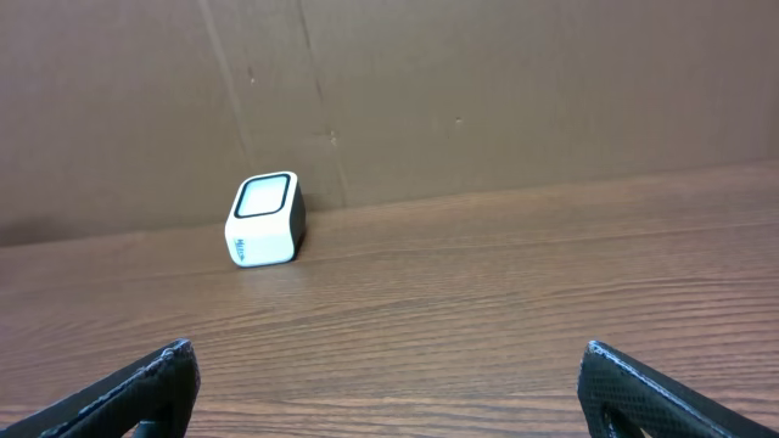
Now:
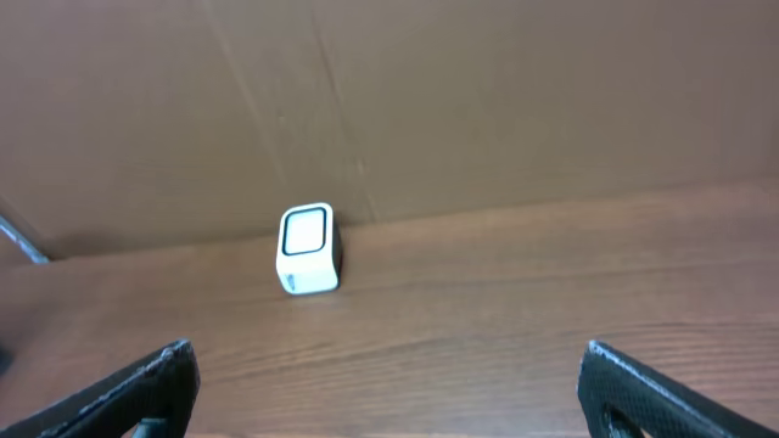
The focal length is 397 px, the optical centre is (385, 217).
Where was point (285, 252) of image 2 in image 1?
[237, 215]
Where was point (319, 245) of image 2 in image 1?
[276, 207]
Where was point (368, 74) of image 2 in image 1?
[345, 30]
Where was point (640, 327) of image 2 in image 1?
[651, 284]
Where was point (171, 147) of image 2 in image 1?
[133, 112]
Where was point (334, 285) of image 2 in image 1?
[289, 256]
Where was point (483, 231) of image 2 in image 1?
[465, 209]
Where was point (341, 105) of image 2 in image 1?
[316, 65]
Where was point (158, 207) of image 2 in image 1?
[113, 185]
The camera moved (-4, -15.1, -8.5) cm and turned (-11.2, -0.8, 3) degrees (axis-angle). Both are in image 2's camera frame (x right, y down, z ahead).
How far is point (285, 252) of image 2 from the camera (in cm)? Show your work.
Match in image 1: (237, 215)
Lens distortion: small
Corrected for the turn = (237, 215) rotated by (11.2, 0.8, -3) degrees = (239, 144)
Parallax in y = 144 − 252 = -108 px
Pixels from centre = 144 − 217 = -73 px
Depth = (focal length × move down − pixels from centre × move ahead) ÷ parallax = (397 × (-15.1) − (-73) × (-8.5)) ÷ (-108) = (-5994.7 − 620.5) ÷ (-108) = -6615.2 ÷ (-108) = 61.3 cm
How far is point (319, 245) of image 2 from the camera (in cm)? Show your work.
Match in image 1: (276, 207)
Lens distortion: small
Corrected for the turn = (276, 207) rotated by (11.2, 0.8, -3) degrees = (277, 134)
Parallax in y = 134 − 245 = -111 px
Pixels from centre = 134 − 217 = -83 px
Depth = (focal length × move down − pixels from centre × move ahead) ÷ parallax = (397 × (-15.1) − (-83) × (-8.5)) ÷ (-111) = (-5994.7 − 705.5) ÷ (-111) = -6700.2 ÷ (-111) = 60.4 cm
